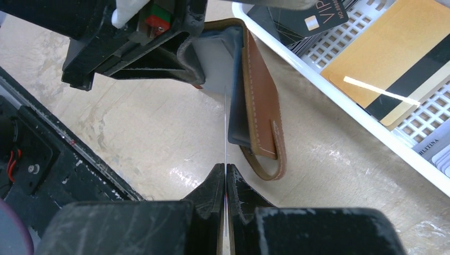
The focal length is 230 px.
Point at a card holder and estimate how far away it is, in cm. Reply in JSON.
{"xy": [238, 76], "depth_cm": 13.5}
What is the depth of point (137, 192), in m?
0.26
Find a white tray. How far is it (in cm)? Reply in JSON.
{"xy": [424, 120], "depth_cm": 17.2}
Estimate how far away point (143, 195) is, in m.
0.25
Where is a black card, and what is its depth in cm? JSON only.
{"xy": [310, 21], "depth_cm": 18.5}
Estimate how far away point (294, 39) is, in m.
0.19
